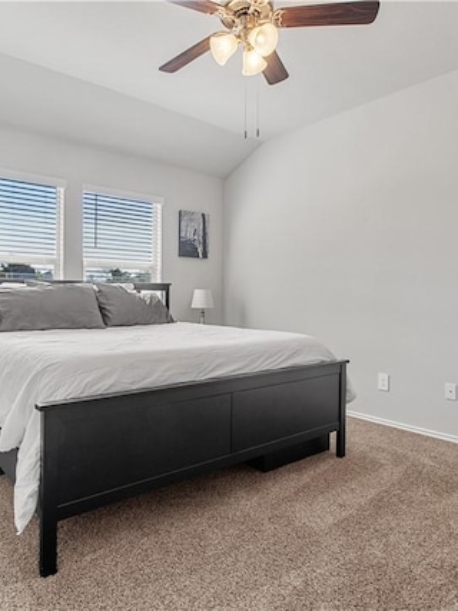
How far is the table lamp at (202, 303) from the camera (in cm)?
464.5
